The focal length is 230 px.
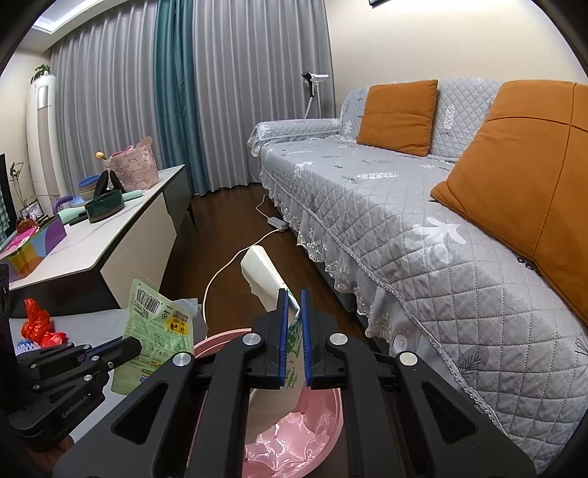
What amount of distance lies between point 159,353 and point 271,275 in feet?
0.471

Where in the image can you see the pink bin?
(316,430)

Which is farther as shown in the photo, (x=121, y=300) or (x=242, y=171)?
(x=242, y=171)

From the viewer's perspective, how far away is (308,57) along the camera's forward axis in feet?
5.540

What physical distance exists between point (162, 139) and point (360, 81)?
5.853 ft

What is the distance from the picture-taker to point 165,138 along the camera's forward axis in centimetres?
166.9

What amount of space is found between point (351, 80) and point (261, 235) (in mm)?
1547

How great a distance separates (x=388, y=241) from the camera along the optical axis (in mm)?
364

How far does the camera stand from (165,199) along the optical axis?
80.4cm

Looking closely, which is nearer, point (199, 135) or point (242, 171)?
point (199, 135)

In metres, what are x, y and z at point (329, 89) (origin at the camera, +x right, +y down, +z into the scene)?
(0.354, -1.514, 1.865)

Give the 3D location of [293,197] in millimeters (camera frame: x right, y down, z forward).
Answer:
(-3, -172, 875)

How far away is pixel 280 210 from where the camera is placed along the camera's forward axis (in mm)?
1242

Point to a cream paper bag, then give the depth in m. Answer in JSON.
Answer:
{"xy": [263, 275], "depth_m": 0.150}

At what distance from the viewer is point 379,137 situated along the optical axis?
3.388 feet

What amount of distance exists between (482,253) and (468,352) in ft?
0.426

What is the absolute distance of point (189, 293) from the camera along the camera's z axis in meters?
0.824

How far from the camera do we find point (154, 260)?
601mm

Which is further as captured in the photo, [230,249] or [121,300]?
[230,249]
